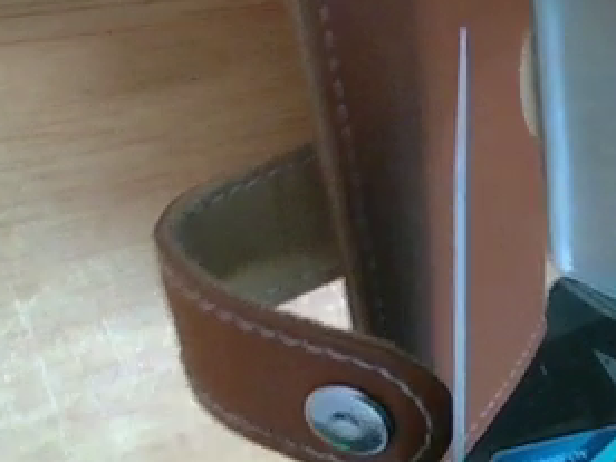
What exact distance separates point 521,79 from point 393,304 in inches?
2.09

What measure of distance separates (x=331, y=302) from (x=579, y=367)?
0.075m

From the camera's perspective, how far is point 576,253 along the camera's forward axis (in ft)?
0.568

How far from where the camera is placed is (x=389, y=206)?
120mm

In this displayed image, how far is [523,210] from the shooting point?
15.5 centimetres

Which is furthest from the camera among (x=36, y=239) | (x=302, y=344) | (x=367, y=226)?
(x=36, y=239)

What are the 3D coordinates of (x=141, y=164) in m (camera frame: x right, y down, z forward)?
(-0.025, -0.010, 0.141)

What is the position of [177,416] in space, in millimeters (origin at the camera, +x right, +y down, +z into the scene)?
(-23, 33, 161)

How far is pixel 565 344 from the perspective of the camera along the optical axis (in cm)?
19.9

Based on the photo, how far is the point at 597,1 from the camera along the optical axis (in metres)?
0.143

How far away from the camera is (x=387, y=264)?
121mm

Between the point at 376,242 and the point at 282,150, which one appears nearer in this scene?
the point at 376,242

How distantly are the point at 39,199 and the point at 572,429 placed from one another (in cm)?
13.9

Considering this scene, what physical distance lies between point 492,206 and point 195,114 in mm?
50

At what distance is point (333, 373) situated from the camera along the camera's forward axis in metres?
0.088

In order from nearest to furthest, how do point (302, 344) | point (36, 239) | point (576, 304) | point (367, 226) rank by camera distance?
point (302, 344) → point (367, 226) → point (36, 239) → point (576, 304)

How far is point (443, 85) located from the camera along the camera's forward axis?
0.127 meters

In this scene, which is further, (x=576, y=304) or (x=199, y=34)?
(x=576, y=304)

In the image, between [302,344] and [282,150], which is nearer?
[302,344]

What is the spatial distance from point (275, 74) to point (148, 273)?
38 mm

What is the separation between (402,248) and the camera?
12.3 cm

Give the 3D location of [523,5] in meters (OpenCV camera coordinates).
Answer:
(0.037, -0.039, 0.147)
